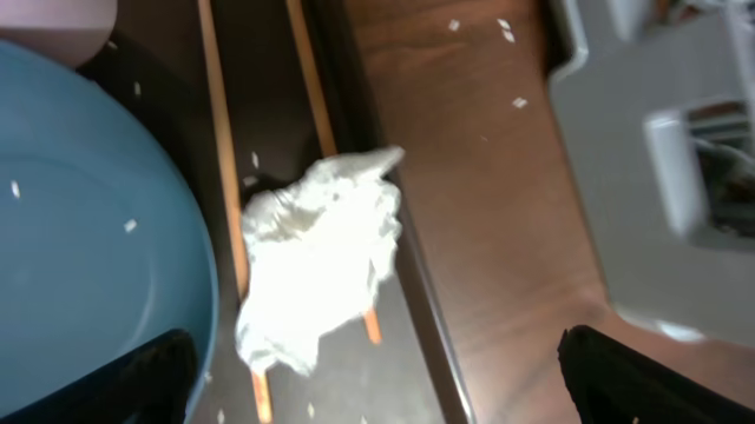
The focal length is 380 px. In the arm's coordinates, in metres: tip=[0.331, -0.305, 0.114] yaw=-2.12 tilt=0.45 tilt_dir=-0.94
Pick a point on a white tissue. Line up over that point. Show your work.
White tissue: pixel (321, 227)
Spot straight below the gripper: (343, 274)
Error right in the picture: about -0.010 m
Error up in the picture: about 0.023 m
Picture right, in the arm's axes = (cos(yaw), sin(yaw)) = (cos(-2.12), sin(-2.12)) = (-0.522, -0.853)
Picture up, in the arm's axes = (-sin(yaw), cos(yaw)) = (0.853, -0.522)
Move = error right * picture right + error up * picture up = -0.010 * (-0.522, -0.853) + 0.023 * (0.853, -0.522) = (0.025, -0.003) m
Target = tip + move = (0.331, -0.305) + (0.025, -0.003) = (0.356, -0.308) m
Length of the move = sqrt(0.025^2 + (-0.003)^2) = 0.025 m
Lined up before the move (within 0.02 m)? 0.025 >= 0.02, so no
